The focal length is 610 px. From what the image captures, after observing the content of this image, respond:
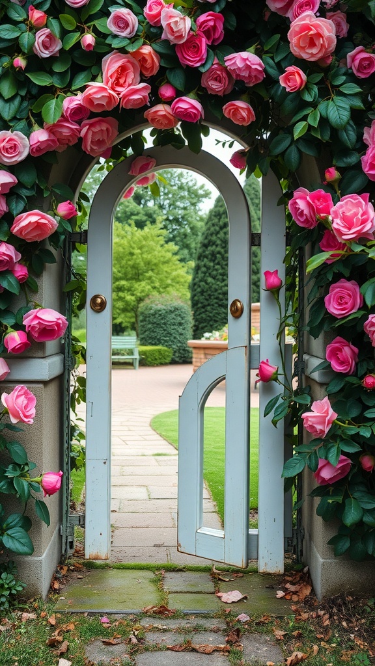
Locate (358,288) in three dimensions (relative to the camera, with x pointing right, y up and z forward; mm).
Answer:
(605, 158, 2156)

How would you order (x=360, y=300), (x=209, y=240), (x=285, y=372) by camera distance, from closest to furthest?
1. (x=360, y=300)
2. (x=285, y=372)
3. (x=209, y=240)

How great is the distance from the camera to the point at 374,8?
6.41 ft

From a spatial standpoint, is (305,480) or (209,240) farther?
(209,240)

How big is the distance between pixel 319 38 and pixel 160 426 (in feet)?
17.6

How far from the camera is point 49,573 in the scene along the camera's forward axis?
252 centimetres

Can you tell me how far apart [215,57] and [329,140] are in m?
0.54

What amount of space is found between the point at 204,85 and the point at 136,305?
1556 cm

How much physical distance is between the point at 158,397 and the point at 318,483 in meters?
7.50

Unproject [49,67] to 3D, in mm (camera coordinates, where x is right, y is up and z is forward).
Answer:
(-517, 994, 2277)

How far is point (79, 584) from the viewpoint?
2623 mm

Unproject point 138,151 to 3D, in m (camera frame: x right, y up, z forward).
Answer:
(-0.22, 0.81, 2.71)

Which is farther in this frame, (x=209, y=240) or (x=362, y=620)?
(x=209, y=240)

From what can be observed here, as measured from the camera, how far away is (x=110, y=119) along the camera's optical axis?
238cm

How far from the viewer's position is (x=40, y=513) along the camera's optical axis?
229cm

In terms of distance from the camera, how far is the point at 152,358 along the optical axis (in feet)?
52.4

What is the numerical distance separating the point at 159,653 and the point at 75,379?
1.43m

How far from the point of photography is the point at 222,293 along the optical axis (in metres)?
16.5

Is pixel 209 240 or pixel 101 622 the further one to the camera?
pixel 209 240

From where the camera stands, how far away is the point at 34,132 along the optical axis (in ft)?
7.45

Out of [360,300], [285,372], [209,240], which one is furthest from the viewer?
[209,240]

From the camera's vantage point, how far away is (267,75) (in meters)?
2.33

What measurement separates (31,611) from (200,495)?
860 mm
